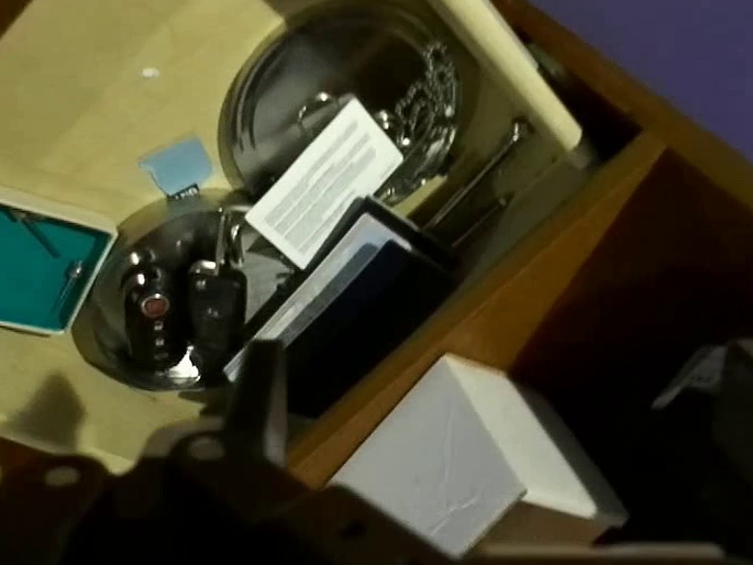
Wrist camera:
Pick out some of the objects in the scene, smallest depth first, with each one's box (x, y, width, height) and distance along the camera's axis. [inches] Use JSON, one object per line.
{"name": "white box", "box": [332, 355, 295, 202], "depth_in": 14.1}
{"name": "blue paper piece", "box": [140, 135, 73, 62], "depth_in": 16.2}
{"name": "round metal tray", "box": [73, 190, 173, 200], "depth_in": 16.6}
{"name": "black car key", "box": [187, 210, 60, 166], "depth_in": 17.2}
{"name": "silver chain", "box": [380, 42, 78, 110], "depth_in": 17.3}
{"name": "black car key", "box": [124, 266, 63, 104], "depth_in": 17.4}

